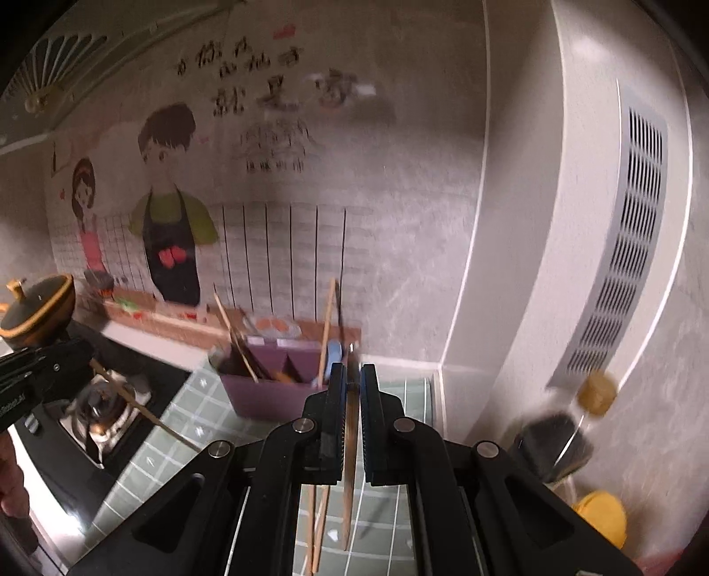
how far apart pixel <492, 145> and pixel <199, 446>
Give it in m. Answer in JSON.
Answer: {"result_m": 0.596}
What distance is pixel <471, 356> from the camera at in m? Answer in JSON.
Answer: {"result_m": 0.311}
If I'm looking through this camera, how far away is pixel <152, 305> in m? Answer in JSON.
Answer: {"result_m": 0.531}
